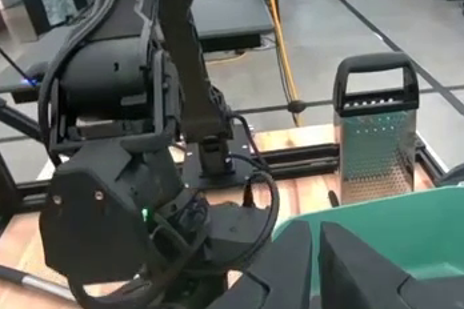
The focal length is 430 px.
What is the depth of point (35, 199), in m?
0.761
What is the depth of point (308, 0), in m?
5.502
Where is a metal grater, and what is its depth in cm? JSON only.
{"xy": [376, 113], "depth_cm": 59.1}
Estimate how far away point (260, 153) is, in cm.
81.7
